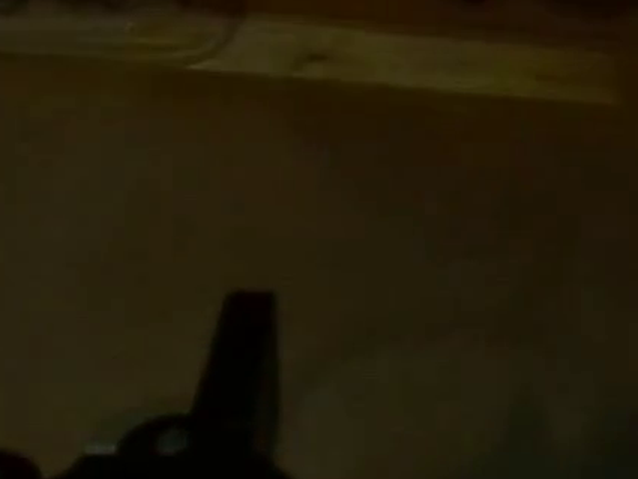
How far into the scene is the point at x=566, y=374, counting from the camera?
About 0.406m.
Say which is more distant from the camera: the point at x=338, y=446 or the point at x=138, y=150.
The point at x=138, y=150.
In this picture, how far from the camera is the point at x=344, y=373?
About 0.414m.
